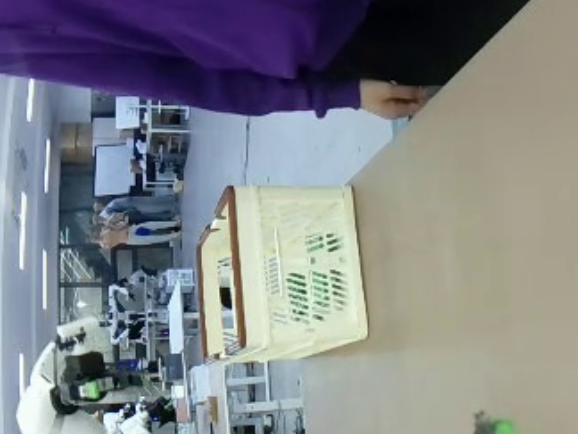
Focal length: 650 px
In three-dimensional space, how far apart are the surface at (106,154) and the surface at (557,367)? around 486.4 cm
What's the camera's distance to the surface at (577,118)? around 49.2 cm
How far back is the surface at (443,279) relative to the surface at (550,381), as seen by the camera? around 19.3 cm
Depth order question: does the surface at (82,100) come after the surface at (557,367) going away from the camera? yes
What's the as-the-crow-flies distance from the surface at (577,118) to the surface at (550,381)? around 22.6 cm
